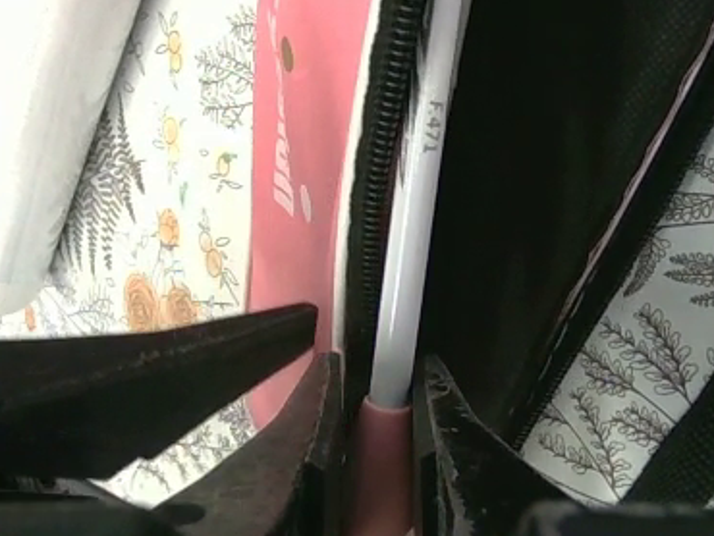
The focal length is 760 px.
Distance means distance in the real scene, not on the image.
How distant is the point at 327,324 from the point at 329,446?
83 mm

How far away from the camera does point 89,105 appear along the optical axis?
1.129 ft

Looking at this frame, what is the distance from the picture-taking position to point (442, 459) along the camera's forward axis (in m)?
0.09

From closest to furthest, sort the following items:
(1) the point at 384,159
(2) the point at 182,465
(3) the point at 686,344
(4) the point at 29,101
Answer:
(1) the point at 384,159
(3) the point at 686,344
(4) the point at 29,101
(2) the point at 182,465

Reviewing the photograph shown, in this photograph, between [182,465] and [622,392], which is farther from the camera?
[182,465]

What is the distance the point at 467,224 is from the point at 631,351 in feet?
0.16

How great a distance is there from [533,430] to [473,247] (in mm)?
54

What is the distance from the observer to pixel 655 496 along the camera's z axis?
0.18 metres

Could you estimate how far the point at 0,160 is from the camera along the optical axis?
0.35 metres

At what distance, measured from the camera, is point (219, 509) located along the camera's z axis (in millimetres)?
76

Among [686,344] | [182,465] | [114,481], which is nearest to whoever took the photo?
[686,344]

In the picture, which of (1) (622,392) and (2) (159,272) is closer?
(1) (622,392)

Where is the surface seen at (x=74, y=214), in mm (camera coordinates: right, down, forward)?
(-155, -29, 419)

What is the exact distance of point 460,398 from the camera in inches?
4.59

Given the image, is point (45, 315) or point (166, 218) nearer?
point (166, 218)

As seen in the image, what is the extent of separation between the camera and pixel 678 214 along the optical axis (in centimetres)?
16.2

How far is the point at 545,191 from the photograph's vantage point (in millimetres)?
178

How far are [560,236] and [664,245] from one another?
0.078ft

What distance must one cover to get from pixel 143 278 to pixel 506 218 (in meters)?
0.23

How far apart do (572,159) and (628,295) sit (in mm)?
35

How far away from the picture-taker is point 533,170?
0.585 feet

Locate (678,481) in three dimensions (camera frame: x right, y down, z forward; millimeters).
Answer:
(75, 50, 171)

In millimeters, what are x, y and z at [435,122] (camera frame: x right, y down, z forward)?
(12, -23, 118)
